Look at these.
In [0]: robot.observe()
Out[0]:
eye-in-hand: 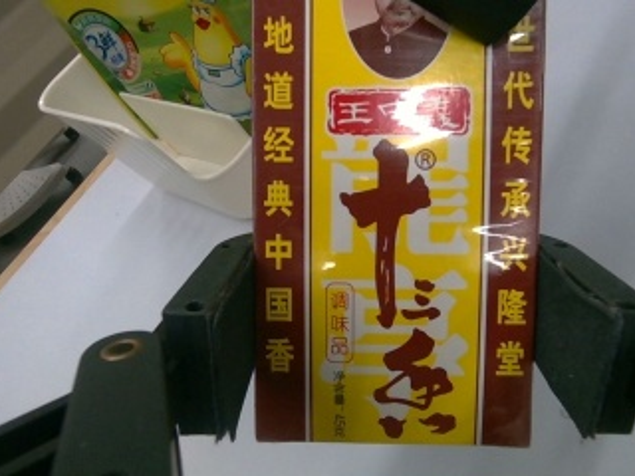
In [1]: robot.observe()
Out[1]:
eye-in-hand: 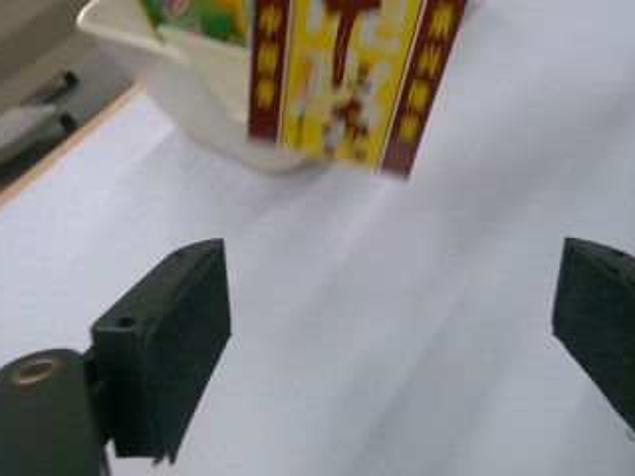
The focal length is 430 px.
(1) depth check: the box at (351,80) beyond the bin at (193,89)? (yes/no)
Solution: No.
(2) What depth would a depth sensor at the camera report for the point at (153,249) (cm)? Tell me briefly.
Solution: Close to 26.4 centimeters.
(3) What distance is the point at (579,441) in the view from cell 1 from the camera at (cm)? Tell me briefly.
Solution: 14.1 centimeters.
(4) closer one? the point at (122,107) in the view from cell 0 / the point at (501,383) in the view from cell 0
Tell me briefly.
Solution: Pretty sure it's the point at (501,383) in the view from cell 0.
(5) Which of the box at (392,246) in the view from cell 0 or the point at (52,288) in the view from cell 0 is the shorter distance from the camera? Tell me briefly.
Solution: That's the box at (392,246) in the view from cell 0.
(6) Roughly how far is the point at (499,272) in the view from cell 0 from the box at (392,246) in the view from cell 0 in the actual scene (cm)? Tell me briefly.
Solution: Just about 2.0 centimeters.
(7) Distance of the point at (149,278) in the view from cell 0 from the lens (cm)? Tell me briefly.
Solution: Maybe 28.3 centimeters.
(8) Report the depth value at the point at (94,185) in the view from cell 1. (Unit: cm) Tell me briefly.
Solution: 32.3 centimeters, roughly.
